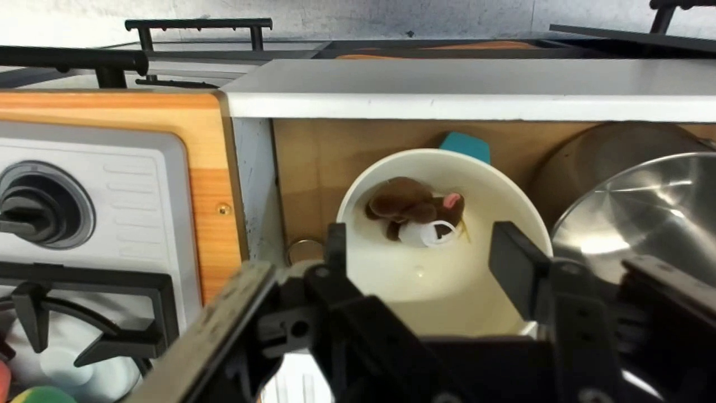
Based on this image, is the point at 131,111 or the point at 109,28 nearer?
the point at 131,111

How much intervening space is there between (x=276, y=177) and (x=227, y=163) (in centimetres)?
9.9

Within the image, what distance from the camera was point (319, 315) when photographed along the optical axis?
0.358 ft

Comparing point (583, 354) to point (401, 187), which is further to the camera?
point (401, 187)

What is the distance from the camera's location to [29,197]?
0.634ft

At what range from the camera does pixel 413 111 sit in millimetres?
206

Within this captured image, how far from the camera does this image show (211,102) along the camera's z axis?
197 millimetres

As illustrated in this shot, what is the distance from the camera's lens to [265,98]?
0.208 m

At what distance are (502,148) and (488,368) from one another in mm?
227

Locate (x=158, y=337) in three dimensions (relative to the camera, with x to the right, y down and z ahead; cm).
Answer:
(-10.8, 7.4, 22.4)

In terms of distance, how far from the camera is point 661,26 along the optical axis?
45.4 cm

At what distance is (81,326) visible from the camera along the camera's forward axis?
225 millimetres

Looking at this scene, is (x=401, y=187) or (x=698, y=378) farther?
(x=401, y=187)

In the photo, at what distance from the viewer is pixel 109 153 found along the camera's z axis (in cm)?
19.3

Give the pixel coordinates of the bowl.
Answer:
(442, 297)

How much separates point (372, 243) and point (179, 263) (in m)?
0.124

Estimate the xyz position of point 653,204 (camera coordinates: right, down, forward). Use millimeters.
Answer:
(202, 2, 280)

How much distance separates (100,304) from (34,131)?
0.311 feet
